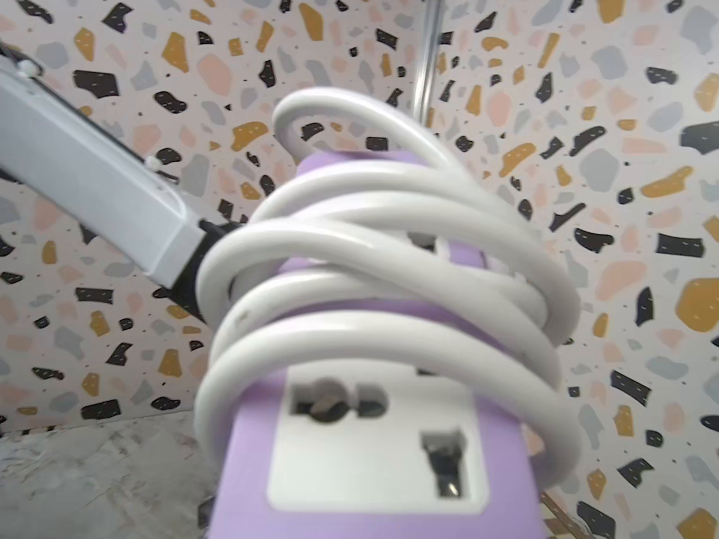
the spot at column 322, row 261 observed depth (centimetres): 7
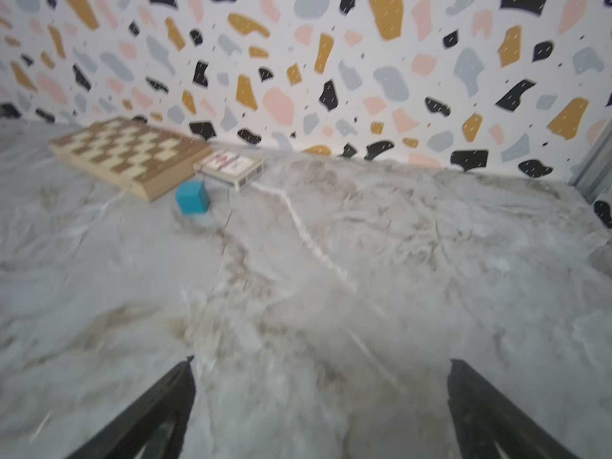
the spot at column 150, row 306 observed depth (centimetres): 25
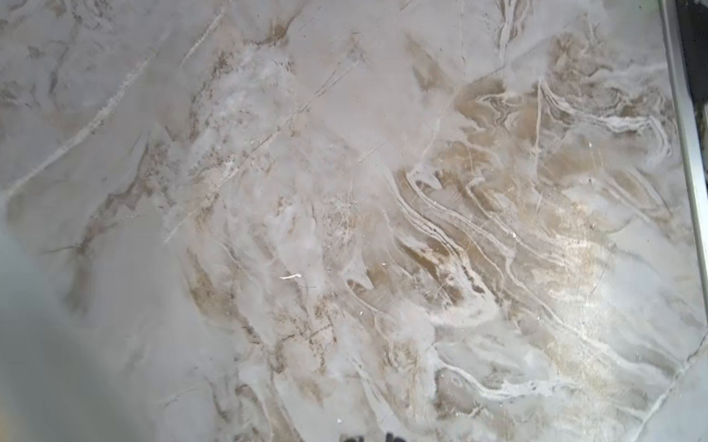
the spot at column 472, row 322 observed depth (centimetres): 27
